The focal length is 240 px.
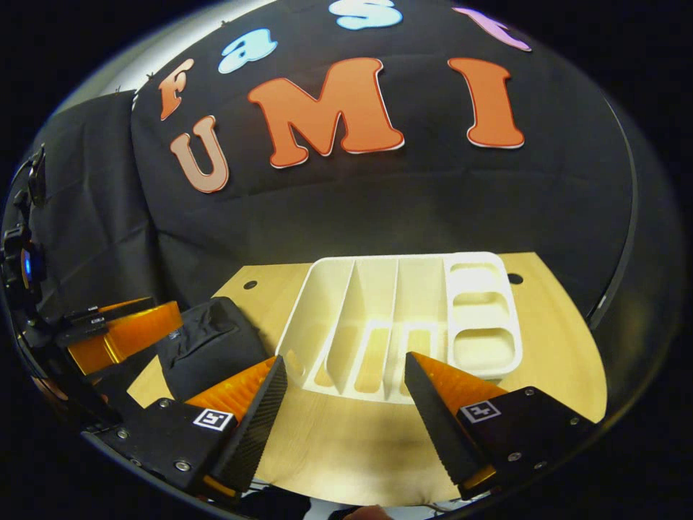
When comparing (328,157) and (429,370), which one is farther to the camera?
(328,157)

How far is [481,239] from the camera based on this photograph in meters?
0.521

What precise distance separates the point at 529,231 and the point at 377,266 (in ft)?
1.408

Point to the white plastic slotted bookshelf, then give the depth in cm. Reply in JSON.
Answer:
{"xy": [334, 288], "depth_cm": 42.5}

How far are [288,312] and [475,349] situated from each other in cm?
45.9

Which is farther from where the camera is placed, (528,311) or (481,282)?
(528,311)

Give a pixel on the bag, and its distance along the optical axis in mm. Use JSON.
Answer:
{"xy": [208, 347], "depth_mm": 381}

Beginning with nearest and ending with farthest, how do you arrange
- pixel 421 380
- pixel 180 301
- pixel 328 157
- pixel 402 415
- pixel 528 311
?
pixel 421 380 → pixel 402 415 → pixel 528 311 → pixel 328 157 → pixel 180 301

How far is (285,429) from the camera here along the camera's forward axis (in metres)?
0.262

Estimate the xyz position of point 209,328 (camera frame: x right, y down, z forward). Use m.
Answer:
(-0.280, 0.157, 0.399)

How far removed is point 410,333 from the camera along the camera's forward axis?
0.403 m

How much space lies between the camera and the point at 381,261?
0.368 meters

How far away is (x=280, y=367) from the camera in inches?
5.13

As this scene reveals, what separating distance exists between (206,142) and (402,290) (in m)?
0.696

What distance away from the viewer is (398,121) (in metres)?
0.380

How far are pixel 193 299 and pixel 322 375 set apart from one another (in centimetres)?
74.7

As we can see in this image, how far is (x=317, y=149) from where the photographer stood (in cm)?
47.1

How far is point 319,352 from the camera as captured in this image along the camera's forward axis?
414 millimetres

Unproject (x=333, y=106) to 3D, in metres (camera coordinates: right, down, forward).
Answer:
(-0.021, -0.364, 0.386)
